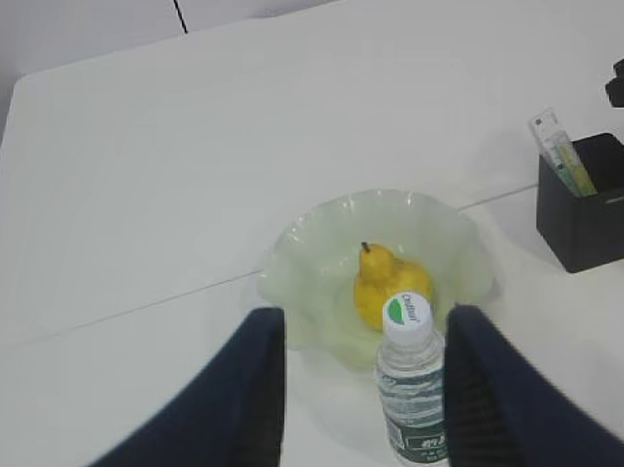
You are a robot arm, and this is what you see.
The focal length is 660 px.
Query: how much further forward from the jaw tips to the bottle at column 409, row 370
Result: 26.4 centimeters
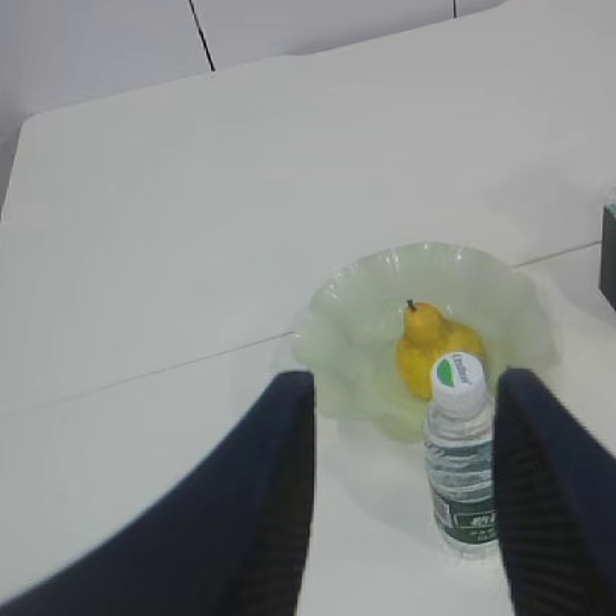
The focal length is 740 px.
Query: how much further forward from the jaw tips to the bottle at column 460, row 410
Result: 26.6 centimeters
